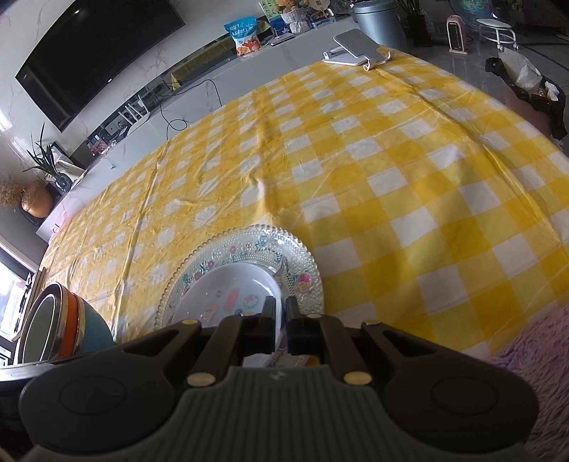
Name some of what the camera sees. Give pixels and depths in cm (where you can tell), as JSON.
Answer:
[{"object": "white plate", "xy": [231, 288], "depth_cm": 18.6}, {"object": "purple fuzzy rug", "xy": [533, 373]}]

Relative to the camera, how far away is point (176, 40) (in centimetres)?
124.7

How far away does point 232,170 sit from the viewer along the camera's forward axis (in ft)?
1.110

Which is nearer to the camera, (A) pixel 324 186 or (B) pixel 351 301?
(B) pixel 351 301

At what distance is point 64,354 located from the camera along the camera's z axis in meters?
0.153

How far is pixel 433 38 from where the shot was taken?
1159 mm

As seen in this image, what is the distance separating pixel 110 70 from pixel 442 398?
1.968 meters

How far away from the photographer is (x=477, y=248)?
149 mm

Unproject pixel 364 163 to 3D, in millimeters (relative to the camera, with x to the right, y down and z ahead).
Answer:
(82, -74, 243)

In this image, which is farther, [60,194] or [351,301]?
[60,194]

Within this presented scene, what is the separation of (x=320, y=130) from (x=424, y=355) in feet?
0.980

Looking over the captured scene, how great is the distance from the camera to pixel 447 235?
0.165 metres

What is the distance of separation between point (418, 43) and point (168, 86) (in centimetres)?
170.5

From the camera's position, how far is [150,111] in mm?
1500

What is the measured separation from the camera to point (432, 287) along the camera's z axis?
0.152m

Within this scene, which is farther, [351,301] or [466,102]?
[466,102]

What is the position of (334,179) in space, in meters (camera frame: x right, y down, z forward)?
(0.052, -0.058, 0.248)

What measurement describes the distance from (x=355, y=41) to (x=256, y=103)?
0.219 m
